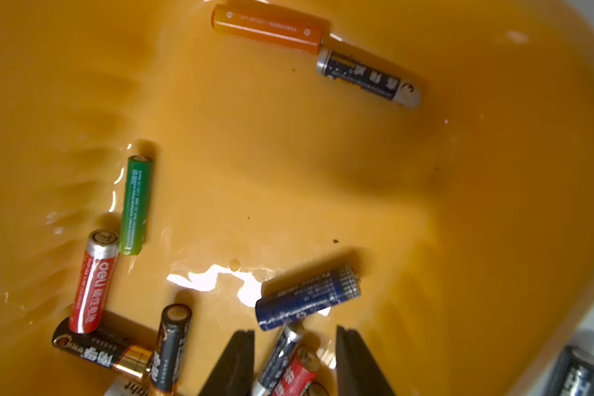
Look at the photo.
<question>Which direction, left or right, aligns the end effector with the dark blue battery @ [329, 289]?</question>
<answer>right</answer>
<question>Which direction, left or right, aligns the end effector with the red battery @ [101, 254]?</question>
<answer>left</answer>
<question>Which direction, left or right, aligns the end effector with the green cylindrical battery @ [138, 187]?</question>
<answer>left</answer>
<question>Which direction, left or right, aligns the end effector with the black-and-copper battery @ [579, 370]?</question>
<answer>right</answer>
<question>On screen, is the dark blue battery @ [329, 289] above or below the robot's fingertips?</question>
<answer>above</answer>
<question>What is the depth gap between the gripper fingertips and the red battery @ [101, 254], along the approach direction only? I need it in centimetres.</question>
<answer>around 4.7 centimetres</answer>
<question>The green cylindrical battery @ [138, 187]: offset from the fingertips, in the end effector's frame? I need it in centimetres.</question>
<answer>left by 6.7 centimetres, up by 2.0 centimetres, forward by 5.6 centimetres</answer>
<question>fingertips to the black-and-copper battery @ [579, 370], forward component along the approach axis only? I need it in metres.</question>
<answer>around 0.023 metres</answer>
